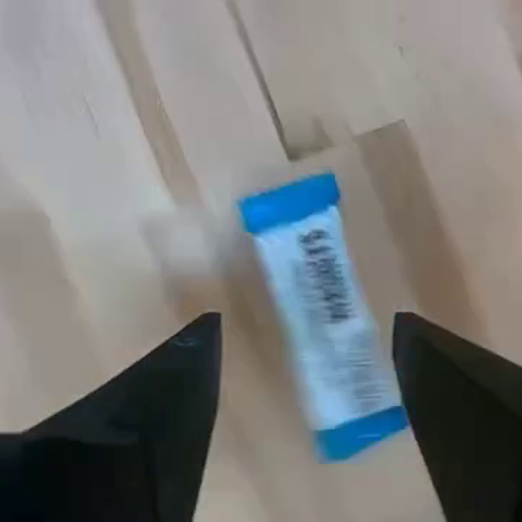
Query: Tell me the distance from the viewpoint to the blue-and-white bar at pixel (318, 319). I need it in centimeters.
Result: 15.4 cm.
